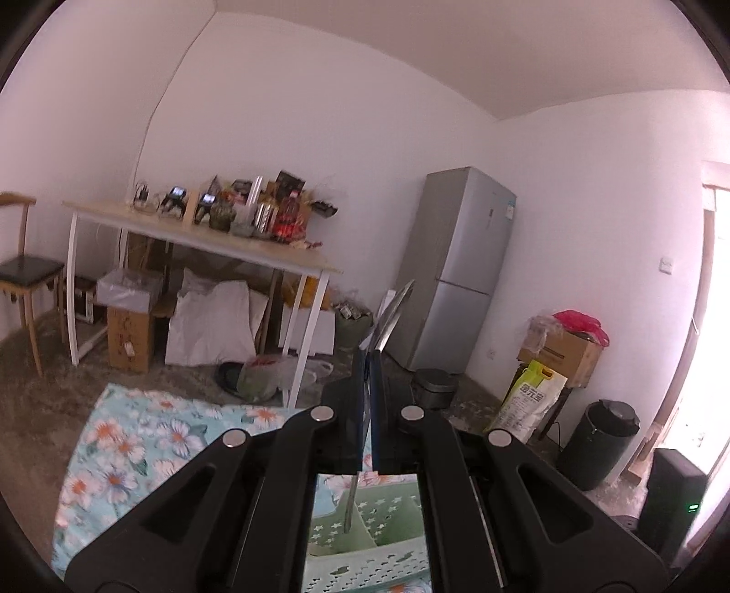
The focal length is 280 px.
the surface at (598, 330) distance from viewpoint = 3.9 ft.
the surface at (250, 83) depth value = 5.5 ft.
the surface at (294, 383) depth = 3.4 ft.
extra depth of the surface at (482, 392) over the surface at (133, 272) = 3.1 ft.
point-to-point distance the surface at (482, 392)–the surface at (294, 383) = 5.3 ft.
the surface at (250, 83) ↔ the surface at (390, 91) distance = 4.1 ft.
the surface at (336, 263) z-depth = 7.3 ft.
